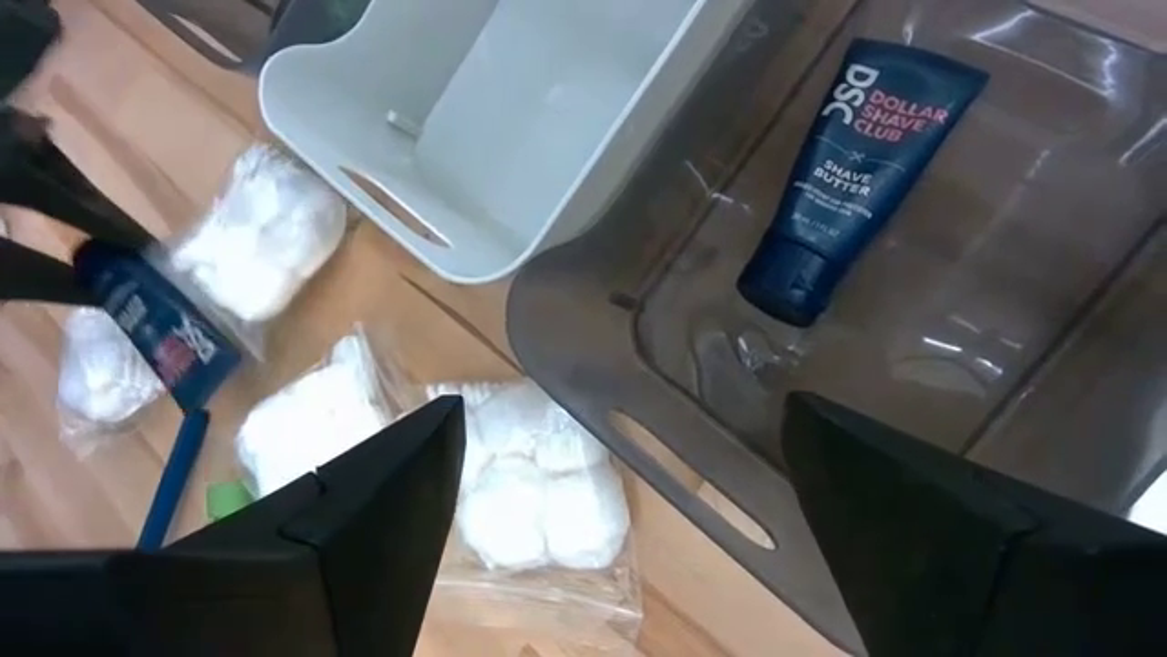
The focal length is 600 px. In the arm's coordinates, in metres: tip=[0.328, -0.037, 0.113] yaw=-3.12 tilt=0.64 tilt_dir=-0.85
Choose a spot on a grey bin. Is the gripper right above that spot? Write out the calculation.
Grey bin: at (894, 375)
Going straight down, the gripper lands at: (753, 410)
Error right in the image ~ 0.046 m
Error up in the image ~ 0.012 m
Image right, in the arm's axes = (cos(yaw), sin(yaw)) = (cos(-3.12), sin(-3.12)) = (-1.000, -0.022)
Image up, in the arm's axes = (-sin(yaw), cos(yaw)) = (0.022, -1.000)
Move = error right * image right + error up * image up = 0.046 * (-1.000, -0.022) + 0.012 * (0.022, -1.000) = (-0.046, -0.013) m
New position = tip + move = (0.328, -0.037) + (-0.046, -0.013) = (0.282, -0.050) m
Distance to move = sqrt((-0.046)**2 + (-0.013)**2) = 0.048 m
Lined up (within 0.02 m)? 0.048 >= 0.02, so no
